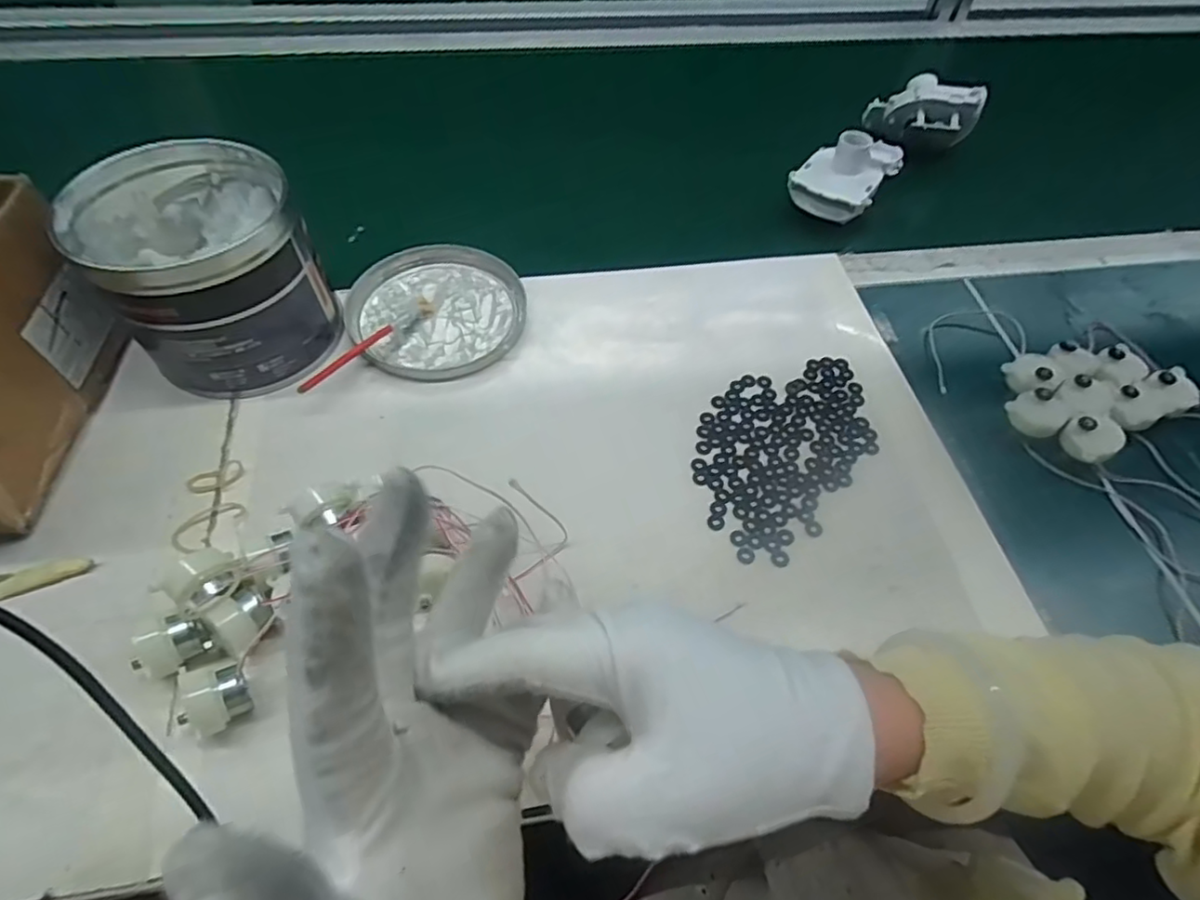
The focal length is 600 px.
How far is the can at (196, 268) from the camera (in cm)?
39.8
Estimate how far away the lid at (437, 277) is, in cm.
46.0
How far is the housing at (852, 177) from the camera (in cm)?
53.4
